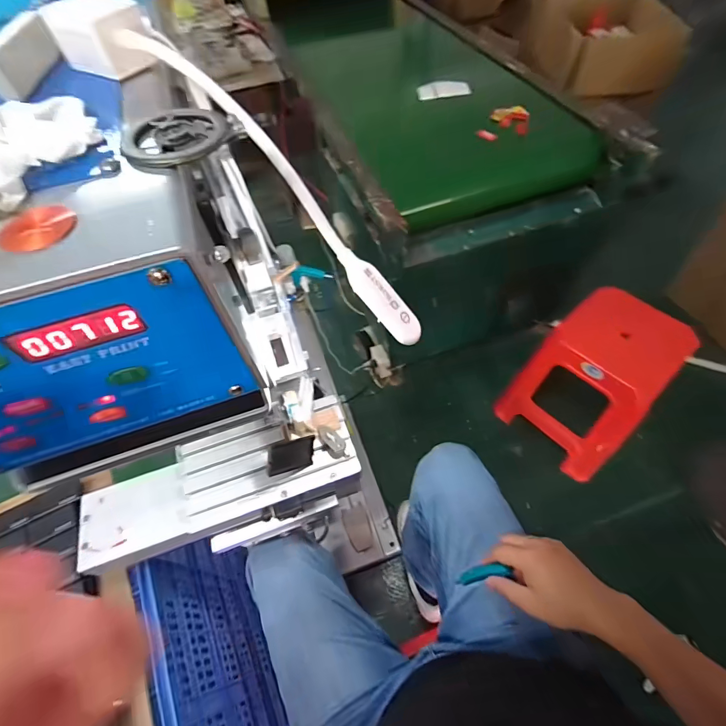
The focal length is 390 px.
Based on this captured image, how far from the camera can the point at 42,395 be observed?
19.9cm

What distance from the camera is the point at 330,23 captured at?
1.91 m

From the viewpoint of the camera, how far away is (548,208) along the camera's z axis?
1093 millimetres

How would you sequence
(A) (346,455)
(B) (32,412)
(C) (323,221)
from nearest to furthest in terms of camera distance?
(B) (32,412)
(C) (323,221)
(A) (346,455)

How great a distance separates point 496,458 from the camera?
1.39 metres

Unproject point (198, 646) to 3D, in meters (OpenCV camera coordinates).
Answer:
(-0.289, 0.499, 0.679)

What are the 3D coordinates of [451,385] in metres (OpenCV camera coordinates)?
(0.329, 0.084, 1.429)

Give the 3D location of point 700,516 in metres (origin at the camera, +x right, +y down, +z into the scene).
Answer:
(1.064, 0.482, 1.215)

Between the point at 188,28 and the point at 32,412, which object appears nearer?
the point at 32,412

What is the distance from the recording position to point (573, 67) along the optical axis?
1.58m

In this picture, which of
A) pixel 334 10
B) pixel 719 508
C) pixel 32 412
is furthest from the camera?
pixel 334 10

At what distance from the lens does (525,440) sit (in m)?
1.31

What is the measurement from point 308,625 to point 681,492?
128.9cm

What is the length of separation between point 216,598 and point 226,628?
0.06 metres

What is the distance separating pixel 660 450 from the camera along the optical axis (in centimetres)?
127.9

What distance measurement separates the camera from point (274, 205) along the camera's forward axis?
2.19 meters

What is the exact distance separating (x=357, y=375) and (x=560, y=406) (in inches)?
26.69

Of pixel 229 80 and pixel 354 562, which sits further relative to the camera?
pixel 229 80

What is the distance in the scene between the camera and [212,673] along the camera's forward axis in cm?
68.3

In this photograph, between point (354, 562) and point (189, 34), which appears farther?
point (189, 34)

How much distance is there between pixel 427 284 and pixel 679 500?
1070mm

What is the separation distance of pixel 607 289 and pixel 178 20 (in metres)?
1.71

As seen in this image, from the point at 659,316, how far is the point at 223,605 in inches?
51.08
